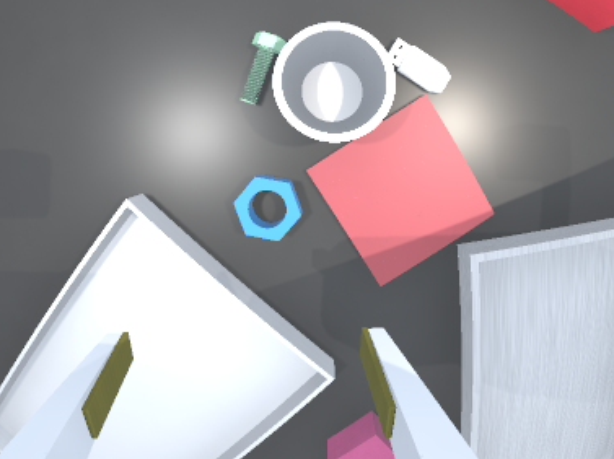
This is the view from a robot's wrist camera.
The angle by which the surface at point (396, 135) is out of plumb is 90 deg.
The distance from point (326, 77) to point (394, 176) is 67mm.
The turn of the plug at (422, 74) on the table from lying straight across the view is 32 deg.
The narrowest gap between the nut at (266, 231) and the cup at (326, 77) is 30mm.
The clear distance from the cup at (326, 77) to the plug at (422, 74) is 12mm.
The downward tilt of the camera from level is 78 deg.
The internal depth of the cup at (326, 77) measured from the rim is 46mm.
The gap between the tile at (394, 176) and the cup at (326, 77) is 7mm.
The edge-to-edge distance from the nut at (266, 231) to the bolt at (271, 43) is 39mm.
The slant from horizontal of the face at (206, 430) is 0 deg.
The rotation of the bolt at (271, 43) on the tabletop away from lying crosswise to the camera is 69 deg.
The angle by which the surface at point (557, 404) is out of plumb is 90 deg.
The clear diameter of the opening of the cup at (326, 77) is 48mm.
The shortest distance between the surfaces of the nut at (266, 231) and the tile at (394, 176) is 10mm.
